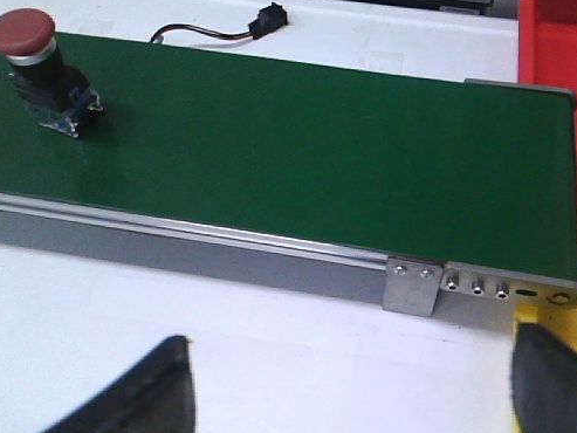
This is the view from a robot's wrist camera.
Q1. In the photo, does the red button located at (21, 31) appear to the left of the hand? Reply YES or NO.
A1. YES

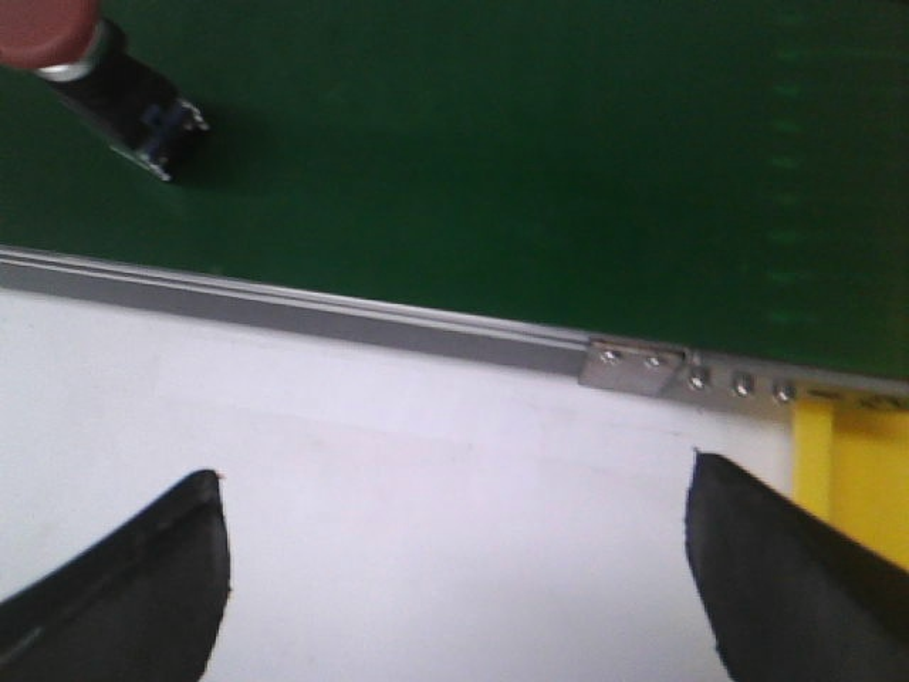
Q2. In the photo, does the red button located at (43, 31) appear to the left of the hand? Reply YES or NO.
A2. YES

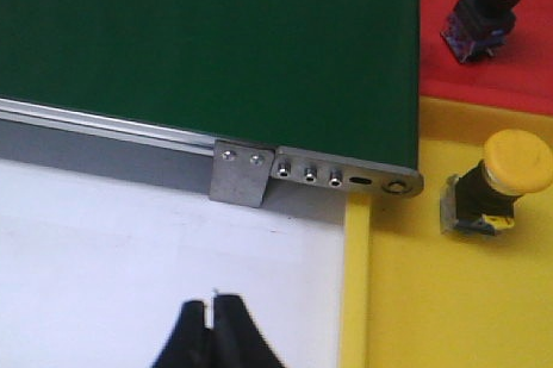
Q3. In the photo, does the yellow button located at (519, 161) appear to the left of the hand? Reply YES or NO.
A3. NO

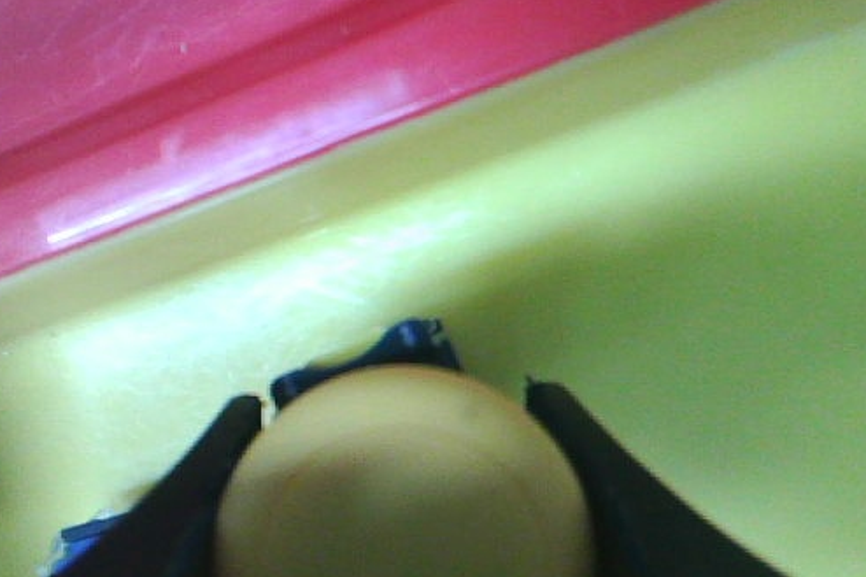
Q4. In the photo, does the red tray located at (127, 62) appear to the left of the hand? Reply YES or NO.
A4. YES

